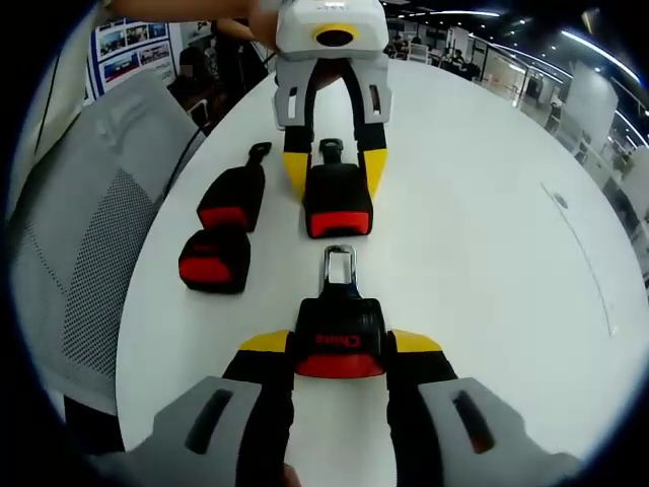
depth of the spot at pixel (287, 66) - 5 in
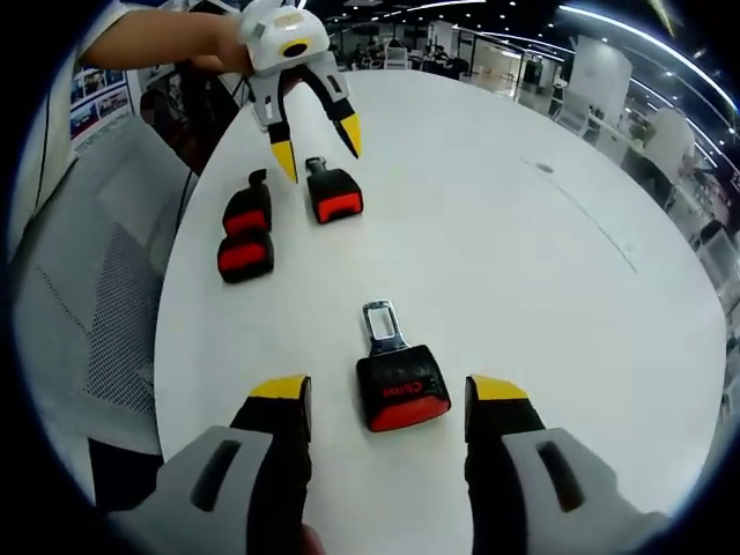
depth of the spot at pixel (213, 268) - 9 in
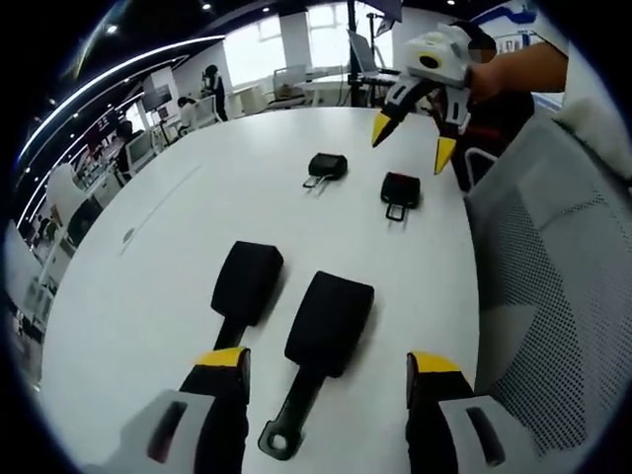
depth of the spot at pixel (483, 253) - 8 in
